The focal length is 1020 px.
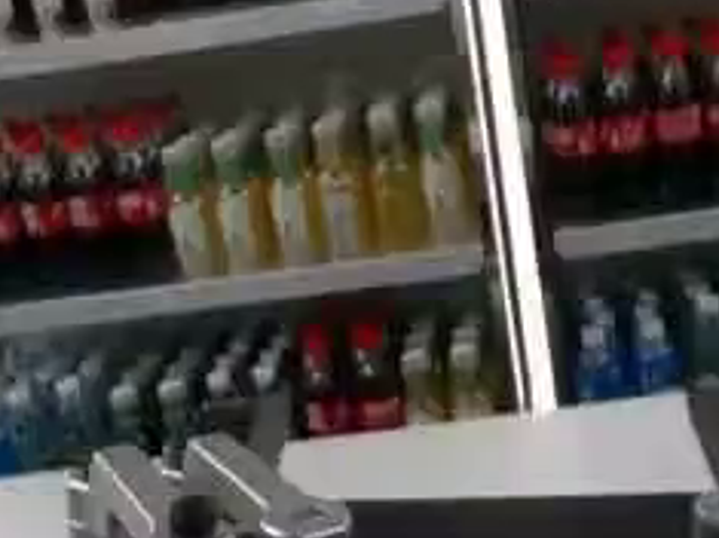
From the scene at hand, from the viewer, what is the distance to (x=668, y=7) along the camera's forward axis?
4.983 feet

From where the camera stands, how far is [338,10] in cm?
135.0

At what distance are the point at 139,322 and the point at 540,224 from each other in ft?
2.437

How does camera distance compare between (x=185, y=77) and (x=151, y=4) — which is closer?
(x=151, y=4)

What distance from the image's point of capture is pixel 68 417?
1.526 meters

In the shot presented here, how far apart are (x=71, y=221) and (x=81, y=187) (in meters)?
0.049

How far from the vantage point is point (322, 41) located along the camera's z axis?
1.679 meters

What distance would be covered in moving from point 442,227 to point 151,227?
1.365 ft

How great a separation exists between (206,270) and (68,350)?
387 mm

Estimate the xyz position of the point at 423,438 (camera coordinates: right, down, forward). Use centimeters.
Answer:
(4.2, 10.5, 64.4)

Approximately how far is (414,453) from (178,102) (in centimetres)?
114.9

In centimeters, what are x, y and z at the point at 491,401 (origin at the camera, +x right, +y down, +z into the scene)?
(18.8, 18.6, 143.7)

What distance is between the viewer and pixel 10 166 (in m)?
1.507

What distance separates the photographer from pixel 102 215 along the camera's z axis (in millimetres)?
1466

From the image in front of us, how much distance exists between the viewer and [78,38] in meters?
1.412

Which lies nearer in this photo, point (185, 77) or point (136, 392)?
point (136, 392)

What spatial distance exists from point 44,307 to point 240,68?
0.512 m

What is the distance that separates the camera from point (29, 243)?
1504 millimetres

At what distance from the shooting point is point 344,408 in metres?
1.454

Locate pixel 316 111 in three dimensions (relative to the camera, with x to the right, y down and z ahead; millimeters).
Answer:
(-62, -239, 1535)
